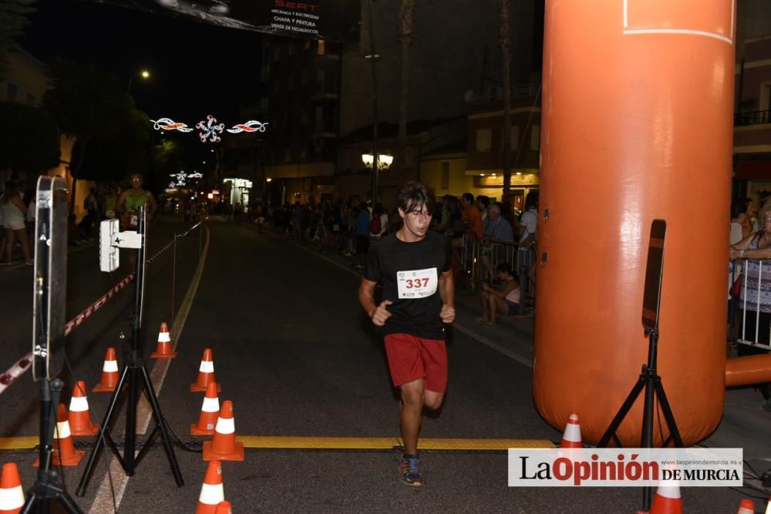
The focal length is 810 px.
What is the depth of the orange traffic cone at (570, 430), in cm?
544.5
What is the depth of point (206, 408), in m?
5.95
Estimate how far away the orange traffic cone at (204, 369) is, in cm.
704.3
